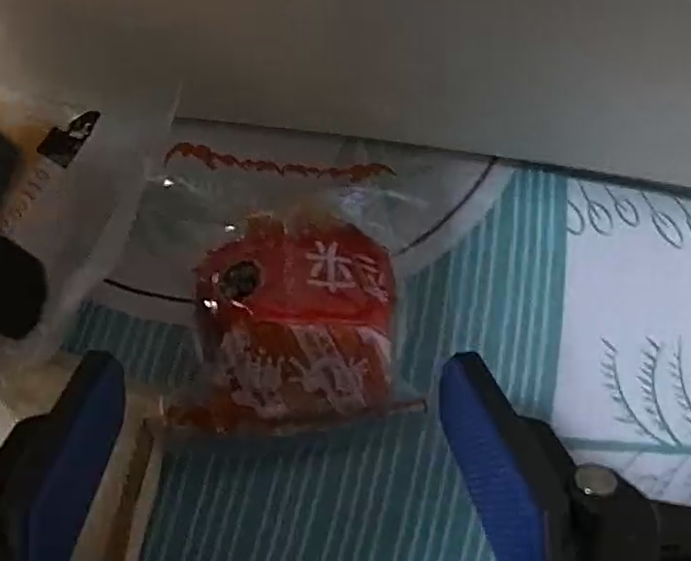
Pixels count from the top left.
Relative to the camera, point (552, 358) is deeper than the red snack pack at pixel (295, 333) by 3 centimeters.
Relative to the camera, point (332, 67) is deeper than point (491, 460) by 5 centimeters.
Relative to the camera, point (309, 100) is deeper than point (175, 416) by 3 centimeters.
